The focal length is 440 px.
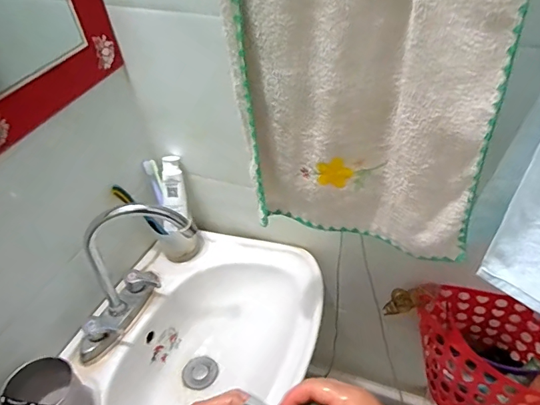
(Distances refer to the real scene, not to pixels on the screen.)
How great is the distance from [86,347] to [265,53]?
0.554 metres

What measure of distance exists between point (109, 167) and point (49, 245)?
149 millimetres

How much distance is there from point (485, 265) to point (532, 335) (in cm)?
36.0

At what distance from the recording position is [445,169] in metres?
0.434

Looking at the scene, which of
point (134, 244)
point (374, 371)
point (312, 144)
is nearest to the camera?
point (312, 144)

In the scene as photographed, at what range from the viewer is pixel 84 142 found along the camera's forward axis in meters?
0.683

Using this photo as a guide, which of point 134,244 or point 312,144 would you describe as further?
point 134,244

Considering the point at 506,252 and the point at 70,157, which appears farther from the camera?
the point at 70,157

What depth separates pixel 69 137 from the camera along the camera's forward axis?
65.9cm

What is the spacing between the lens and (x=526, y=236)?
0.445 meters

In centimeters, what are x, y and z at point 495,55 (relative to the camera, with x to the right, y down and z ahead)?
(18.7, -12.2, 35.7)

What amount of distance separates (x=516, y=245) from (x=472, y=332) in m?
0.451

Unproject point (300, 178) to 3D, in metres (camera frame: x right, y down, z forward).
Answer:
(0.039, -0.029, 0.543)

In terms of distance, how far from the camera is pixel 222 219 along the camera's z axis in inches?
36.25

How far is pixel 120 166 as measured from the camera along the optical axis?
758mm

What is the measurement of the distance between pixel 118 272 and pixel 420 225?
56.3 centimetres

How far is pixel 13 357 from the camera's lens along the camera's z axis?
0.652 metres

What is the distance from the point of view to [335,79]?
0.427 metres

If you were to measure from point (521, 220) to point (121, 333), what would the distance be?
24.59 inches

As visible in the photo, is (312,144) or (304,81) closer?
(304,81)

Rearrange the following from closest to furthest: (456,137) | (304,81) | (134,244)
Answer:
(456,137) < (304,81) < (134,244)

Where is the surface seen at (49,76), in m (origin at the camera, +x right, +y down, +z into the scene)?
(-0.295, -0.169, 0.629)

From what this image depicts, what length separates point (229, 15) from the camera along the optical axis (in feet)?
1.398
